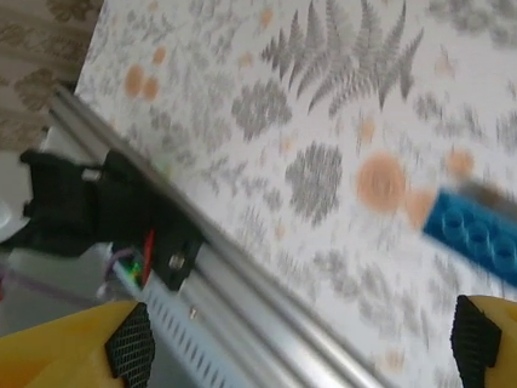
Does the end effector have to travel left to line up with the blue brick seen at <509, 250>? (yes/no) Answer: no
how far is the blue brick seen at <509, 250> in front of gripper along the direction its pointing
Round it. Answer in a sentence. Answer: The approach depth from the fingertips to the blue brick seen at <509, 250> is about 5 inches.
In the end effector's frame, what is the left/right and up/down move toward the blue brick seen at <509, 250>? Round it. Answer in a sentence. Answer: Aligning the claw with the blue brick seen at <509, 250> in gripper coordinates takes 5 inches to the right and 4 inches down.
